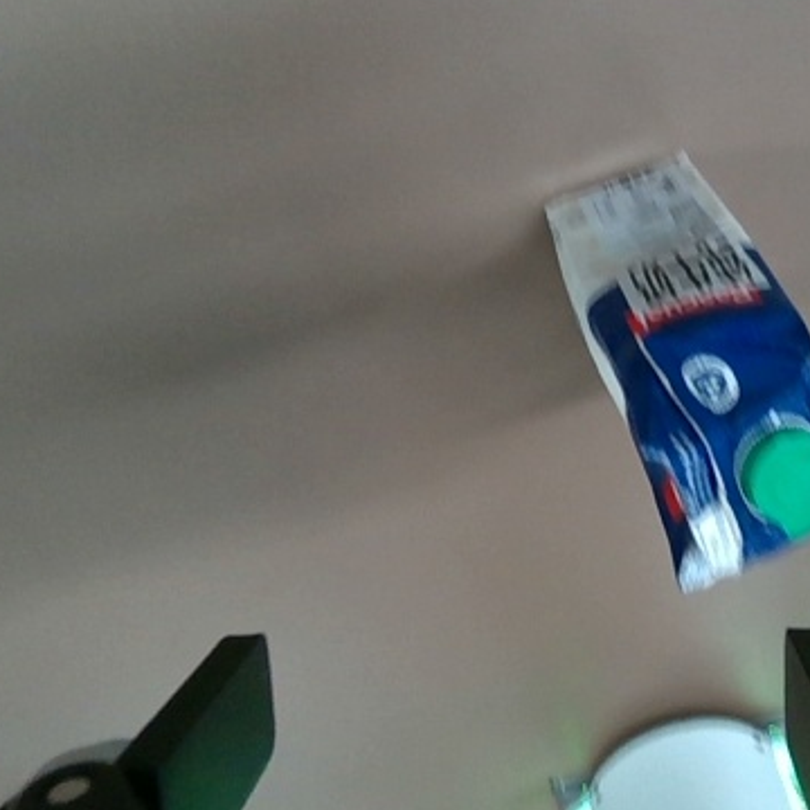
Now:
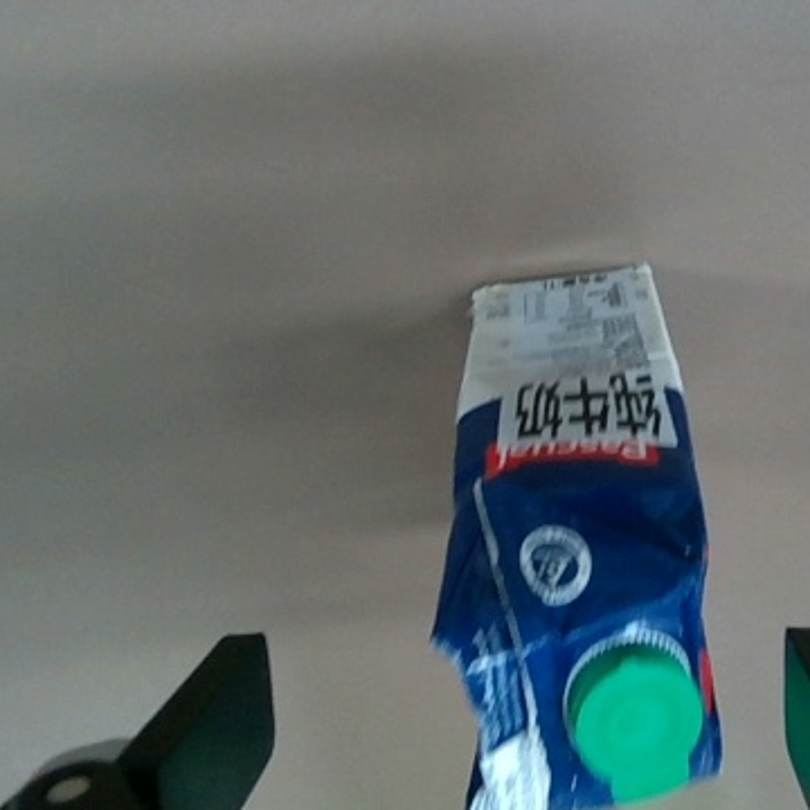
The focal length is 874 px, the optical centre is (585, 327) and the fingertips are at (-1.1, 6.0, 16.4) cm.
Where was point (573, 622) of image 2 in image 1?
[734, 417]
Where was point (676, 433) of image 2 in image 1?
[764, 275]
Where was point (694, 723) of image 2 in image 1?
out of view
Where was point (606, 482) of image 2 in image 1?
[728, 320]
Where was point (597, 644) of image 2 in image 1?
[754, 430]
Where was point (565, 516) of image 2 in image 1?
[706, 348]
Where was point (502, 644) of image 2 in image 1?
[691, 442]
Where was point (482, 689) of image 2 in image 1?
[684, 475]
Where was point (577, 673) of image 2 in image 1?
[746, 454]
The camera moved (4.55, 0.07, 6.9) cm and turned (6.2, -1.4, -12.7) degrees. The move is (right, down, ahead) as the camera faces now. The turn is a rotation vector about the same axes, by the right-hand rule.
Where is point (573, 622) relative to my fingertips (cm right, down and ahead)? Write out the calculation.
Match in image 1: (734, 417)
Lens distortion: small
With the camera's turn undone = (734, 417) rotated by (-6.2, 1.4, 12.7) degrees = (724, 548)
Shift in x = 724 − 573 = 151 px
Pixels from centre = 724 − 585 = 139 px
Depth = (focal length × move right − pixels from centre × move ahead) / shift = (874 × 4.55 − 139 × 6.9) / 151 = (3976.7 − 959.1) / 151 = 3017.6 / 151 = 20.0 cm
Right of the camera = (x − centre x) × depth / focal length = (573 − 585) × 20.0 / 874 = -0.3 cm
Down from the camera = (y − centre y) × depth / focal length = (622 − 327) × 20.0 / 874 = 6.8 cm
From the fingertips = (right, down, depth) − fingertips = (-0.3, 6.8, 20.0) − (-1.1, 6.0, 16.4) = (0.8, 0.8, 3.6) cm
Between the fingers? no
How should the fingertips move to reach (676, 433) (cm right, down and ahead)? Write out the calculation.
Match in image 1: (764, 275)
Lens distortion: small
With the camera's turn undone = (764, 275) rotated by (-6.2, 1.4, 12.7) degrees = (783, 412)
Shift in x = 783 − 676 = 107 px
Pixels from centre = 783 − 585 = 198 px
Depth = (focal length × move right − pixels from centre × move ahead) / shift = (874 × 4.55 − 198 × 6.9) / 107 = (3976.7 − 1366.2) / 107 = 2610.5 / 107 = 24.4 cm
Right of the camera = (x − centre x) × depth / focal length = (676 − 585) × 24.4 / 874 = 2.5 cm
Down from the camera = (y − centre y) × depth / focal length = (433 − 327) × 24.4 / 874 = 3.0 cm
From the fingertips = (right, down, depth) − fingertips = (2.5, 3.0, 24.4) − (-1.1, 6.0, 16.4) = (3.6, -3.0, 8.0) cm
Between the fingers? no
